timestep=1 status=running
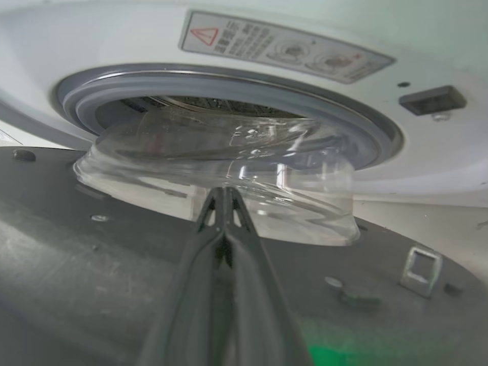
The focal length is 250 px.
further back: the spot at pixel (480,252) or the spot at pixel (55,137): The spot at pixel (480,252)
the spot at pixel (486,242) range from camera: 47.2 cm
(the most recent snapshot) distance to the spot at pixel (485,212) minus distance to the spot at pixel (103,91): 31.9 cm
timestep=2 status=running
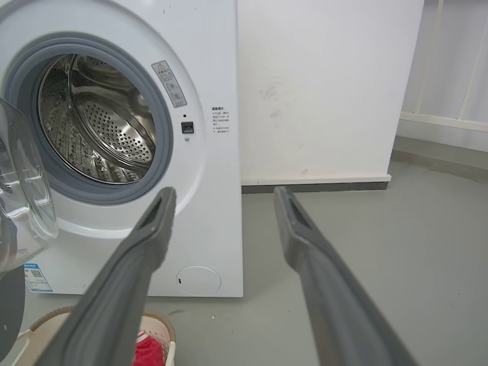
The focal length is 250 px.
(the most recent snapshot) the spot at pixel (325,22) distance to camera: 89.7 cm
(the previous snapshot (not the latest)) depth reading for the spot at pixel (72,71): 14.2 cm
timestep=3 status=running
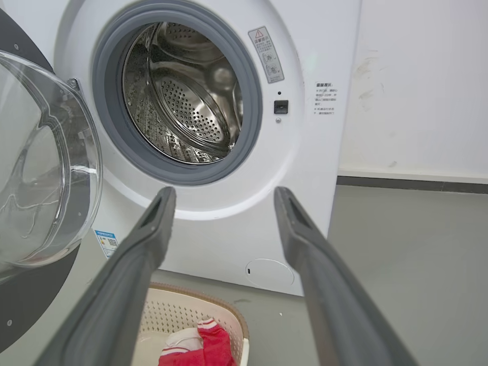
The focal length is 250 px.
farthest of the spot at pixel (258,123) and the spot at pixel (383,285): The spot at pixel (383,285)
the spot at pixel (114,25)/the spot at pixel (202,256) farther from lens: The spot at pixel (202,256)
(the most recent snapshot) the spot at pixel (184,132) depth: 87.4 cm
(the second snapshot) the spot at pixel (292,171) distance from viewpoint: 115.3 cm
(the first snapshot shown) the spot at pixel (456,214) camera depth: 51.0 cm
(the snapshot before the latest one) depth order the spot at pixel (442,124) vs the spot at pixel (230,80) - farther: The spot at pixel (442,124)
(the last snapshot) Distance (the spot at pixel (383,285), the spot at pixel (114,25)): 84.9 cm
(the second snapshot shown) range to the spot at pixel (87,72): 76.4 cm
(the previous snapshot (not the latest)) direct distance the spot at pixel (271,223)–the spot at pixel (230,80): 68.8 cm
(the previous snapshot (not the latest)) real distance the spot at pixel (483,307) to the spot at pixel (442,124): 109.4 cm
